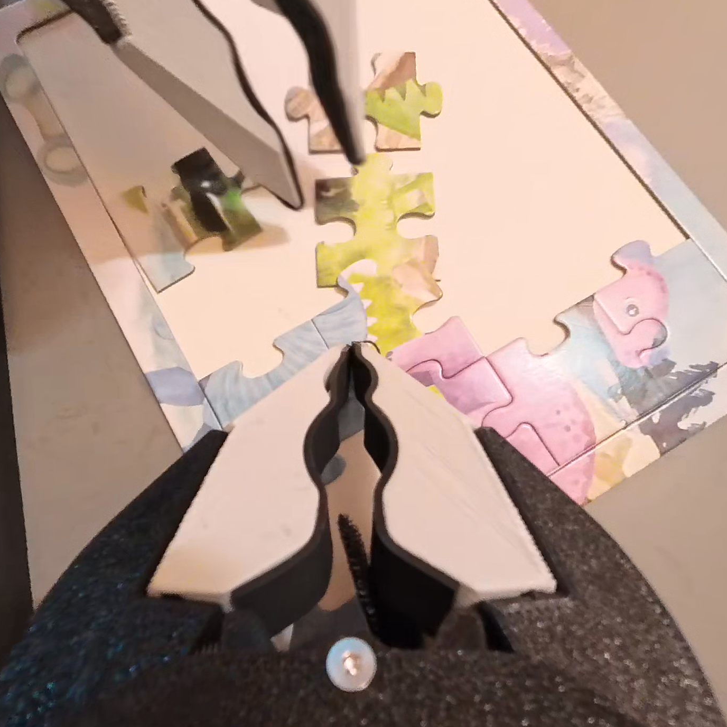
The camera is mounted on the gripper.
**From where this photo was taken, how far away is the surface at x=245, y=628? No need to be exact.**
6 cm

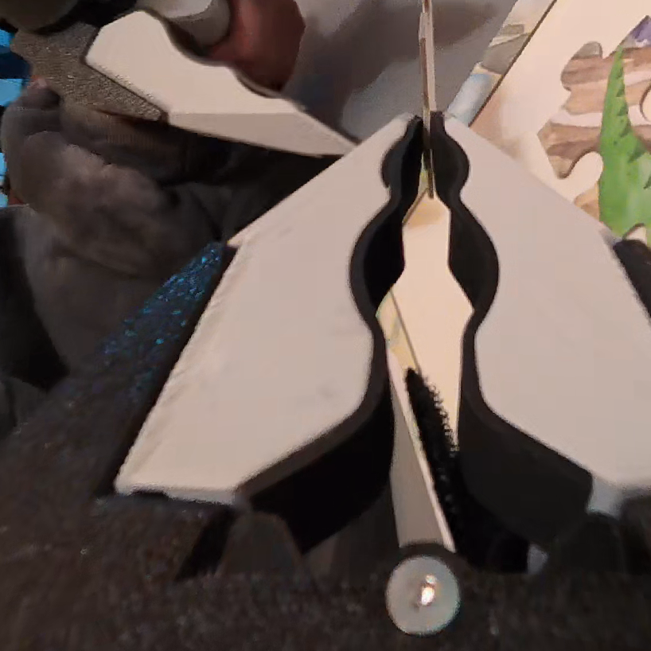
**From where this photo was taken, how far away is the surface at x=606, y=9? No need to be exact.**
15 cm

